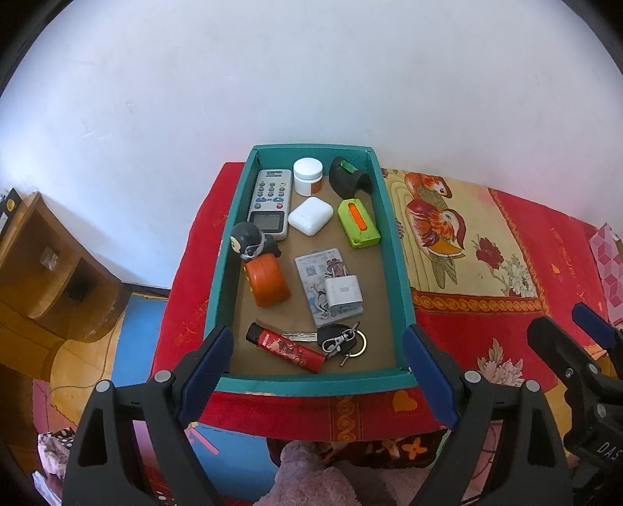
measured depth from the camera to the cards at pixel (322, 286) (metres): 0.268
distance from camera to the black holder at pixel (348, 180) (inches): 12.3
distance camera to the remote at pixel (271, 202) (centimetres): 31.5
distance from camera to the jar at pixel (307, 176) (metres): 0.310
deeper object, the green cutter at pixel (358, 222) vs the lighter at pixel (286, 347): green cutter
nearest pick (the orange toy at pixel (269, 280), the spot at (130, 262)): orange toy at pixel (269, 280)
